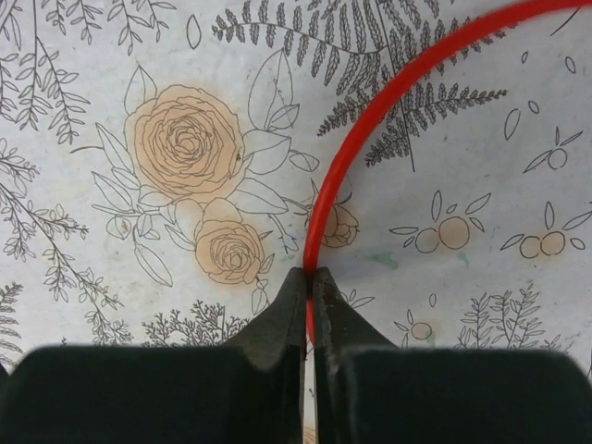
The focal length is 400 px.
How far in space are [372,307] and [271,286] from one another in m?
0.040

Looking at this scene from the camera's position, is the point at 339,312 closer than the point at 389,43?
Yes

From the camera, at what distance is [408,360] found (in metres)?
0.033

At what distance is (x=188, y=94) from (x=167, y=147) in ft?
0.063

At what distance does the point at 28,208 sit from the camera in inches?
5.89

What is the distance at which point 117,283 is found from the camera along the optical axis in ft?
0.520

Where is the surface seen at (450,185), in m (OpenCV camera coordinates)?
(0.054, -0.013, 0.136)

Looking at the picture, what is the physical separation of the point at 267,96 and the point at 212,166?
0.100 feet

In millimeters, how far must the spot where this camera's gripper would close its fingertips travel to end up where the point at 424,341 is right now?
55

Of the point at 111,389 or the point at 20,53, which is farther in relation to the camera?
the point at 20,53

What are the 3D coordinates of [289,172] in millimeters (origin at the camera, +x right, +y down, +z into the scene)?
(-2, -17, 139)

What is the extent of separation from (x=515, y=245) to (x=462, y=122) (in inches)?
1.99

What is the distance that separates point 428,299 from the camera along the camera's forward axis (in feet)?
0.499

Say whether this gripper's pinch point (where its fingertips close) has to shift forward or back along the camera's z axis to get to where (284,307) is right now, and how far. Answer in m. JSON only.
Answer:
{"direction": "back", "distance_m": 0.048}

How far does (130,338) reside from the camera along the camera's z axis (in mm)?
167

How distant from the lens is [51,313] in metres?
0.165

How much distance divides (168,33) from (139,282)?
9.1 centimetres

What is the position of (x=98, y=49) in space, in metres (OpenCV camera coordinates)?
(-0.062, -0.055, 0.129)

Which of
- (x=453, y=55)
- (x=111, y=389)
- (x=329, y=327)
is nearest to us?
(x=111, y=389)

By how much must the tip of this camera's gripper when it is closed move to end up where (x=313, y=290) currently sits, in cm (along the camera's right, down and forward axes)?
(0.0, 0.1, -2.5)

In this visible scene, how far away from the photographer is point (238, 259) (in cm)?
15.2

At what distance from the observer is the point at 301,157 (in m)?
0.136

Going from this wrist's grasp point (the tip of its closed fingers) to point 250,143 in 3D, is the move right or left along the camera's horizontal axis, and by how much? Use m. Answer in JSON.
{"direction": "left", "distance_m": 0.021}

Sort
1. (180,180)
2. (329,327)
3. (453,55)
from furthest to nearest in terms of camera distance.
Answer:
1. (180,180)
2. (453,55)
3. (329,327)

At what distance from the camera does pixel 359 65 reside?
0.125 meters

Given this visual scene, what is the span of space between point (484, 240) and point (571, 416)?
0.404 ft
